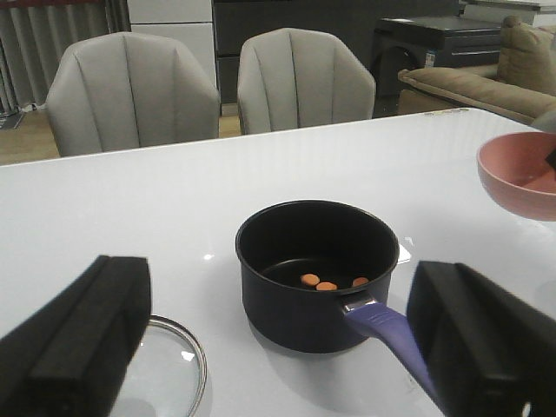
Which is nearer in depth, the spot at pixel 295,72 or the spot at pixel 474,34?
The spot at pixel 295,72.
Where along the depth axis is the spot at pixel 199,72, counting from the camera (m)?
1.32 meters.
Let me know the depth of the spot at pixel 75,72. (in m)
1.23 meters.
